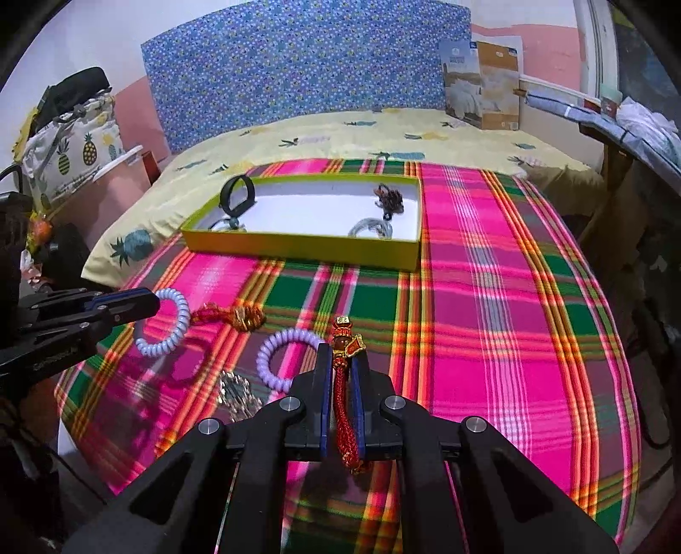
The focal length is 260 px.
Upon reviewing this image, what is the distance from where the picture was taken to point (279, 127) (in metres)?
1.151

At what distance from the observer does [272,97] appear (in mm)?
1146

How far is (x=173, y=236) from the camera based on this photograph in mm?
338

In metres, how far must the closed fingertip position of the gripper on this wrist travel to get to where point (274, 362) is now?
0.074

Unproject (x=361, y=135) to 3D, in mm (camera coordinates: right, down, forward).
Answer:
(91, -592, 911)

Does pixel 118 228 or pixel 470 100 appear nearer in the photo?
pixel 118 228

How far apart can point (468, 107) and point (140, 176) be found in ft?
5.694

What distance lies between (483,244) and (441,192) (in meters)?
0.129

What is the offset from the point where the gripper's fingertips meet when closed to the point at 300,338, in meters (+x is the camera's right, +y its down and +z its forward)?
(-0.030, 0.002, 0.063)

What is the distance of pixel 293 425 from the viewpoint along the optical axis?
69 millimetres

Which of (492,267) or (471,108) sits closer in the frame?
(492,267)

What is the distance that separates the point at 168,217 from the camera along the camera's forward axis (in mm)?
566

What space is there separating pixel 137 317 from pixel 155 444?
95 millimetres

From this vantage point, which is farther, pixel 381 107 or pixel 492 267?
pixel 381 107

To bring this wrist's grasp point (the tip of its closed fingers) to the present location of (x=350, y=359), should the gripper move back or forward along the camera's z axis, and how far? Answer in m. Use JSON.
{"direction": "back", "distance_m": 0.023}

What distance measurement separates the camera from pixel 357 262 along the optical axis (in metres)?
0.244

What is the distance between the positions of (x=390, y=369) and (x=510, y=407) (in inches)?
3.59

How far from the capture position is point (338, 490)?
0.114 meters

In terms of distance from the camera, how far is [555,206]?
0.642m

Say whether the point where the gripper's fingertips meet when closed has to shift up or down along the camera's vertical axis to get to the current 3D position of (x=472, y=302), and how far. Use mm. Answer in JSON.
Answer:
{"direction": "up", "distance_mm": 22}

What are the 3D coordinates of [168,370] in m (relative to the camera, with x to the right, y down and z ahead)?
(-0.144, 0.071, 0.179)

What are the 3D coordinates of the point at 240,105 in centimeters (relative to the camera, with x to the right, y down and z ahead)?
(-55.2, -101.3, 113.9)

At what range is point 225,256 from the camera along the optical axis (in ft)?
0.923

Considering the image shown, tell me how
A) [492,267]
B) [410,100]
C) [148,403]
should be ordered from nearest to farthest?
[148,403]
[492,267]
[410,100]

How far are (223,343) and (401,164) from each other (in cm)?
41.4

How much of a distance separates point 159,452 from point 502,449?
202 mm

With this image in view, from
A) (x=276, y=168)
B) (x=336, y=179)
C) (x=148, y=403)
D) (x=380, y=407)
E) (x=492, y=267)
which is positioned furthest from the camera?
(x=276, y=168)
